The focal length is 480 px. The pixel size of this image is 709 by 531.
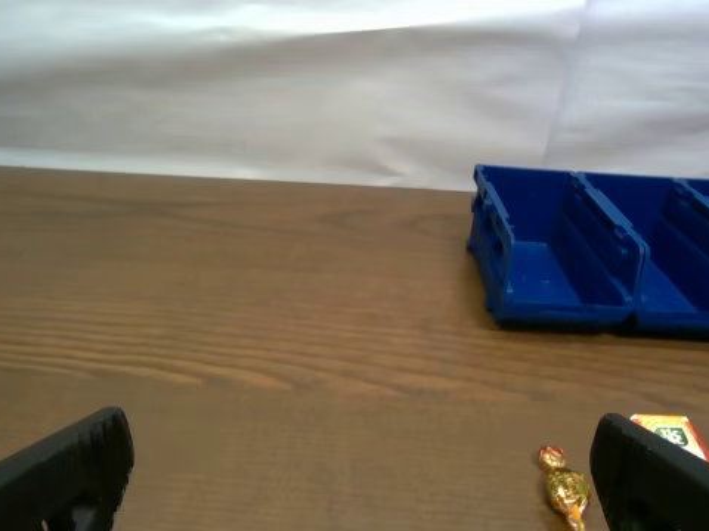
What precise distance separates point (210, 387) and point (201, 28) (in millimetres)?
396

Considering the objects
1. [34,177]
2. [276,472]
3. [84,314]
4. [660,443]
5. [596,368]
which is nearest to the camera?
[660,443]

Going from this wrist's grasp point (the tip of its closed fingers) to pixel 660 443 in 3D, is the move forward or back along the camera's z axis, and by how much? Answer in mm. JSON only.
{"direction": "back", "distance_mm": 18}

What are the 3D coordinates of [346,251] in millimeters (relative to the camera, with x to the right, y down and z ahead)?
(-8, -14, 481)

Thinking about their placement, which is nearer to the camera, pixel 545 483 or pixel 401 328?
pixel 545 483

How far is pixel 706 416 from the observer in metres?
0.319

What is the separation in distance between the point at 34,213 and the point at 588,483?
1.881ft

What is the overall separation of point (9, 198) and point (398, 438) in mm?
524

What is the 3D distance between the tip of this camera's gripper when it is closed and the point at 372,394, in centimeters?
23.6

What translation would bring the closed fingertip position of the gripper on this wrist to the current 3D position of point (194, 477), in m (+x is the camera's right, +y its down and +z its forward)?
(-0.090, 0.084, 0.172)

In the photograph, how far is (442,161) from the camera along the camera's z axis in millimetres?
586

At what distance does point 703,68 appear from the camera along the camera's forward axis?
516mm

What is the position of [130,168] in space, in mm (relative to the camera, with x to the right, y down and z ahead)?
(-287, -124, 610)

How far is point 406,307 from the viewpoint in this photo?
1.340ft

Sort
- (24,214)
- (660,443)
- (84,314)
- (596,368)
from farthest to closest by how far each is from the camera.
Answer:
(24,214) → (84,314) → (596,368) → (660,443)

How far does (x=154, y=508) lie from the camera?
0.252 metres

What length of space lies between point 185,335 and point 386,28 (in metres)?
0.375

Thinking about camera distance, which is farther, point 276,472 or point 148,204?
point 148,204

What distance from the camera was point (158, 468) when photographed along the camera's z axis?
27.2 cm

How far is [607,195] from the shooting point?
47.4cm

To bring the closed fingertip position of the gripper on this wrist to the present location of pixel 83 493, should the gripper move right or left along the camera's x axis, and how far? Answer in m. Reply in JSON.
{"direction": "left", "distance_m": 0.049}

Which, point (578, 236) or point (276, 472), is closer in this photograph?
point (276, 472)

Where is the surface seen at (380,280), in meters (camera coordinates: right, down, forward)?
(0.024, 0.014, 0.440)

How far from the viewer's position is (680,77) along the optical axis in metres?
0.521

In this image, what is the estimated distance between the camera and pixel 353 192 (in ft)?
1.961

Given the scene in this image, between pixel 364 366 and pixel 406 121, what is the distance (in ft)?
1.074

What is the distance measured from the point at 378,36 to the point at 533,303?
13.04 inches
